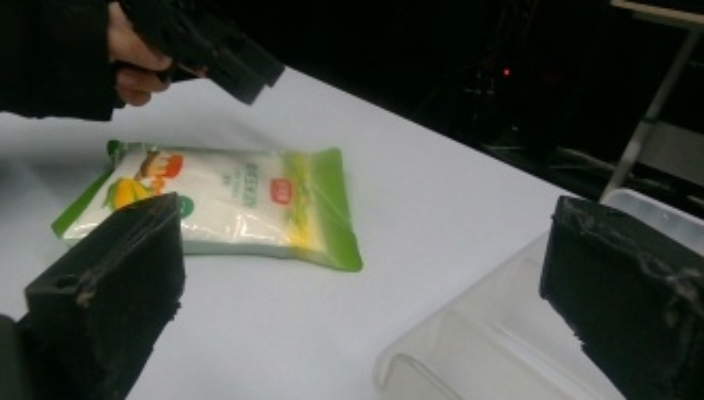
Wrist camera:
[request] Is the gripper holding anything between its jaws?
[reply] No, nothing
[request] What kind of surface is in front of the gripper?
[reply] A white tabletop
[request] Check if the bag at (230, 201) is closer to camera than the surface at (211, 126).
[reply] yep
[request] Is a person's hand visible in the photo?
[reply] Yes, at the upper left
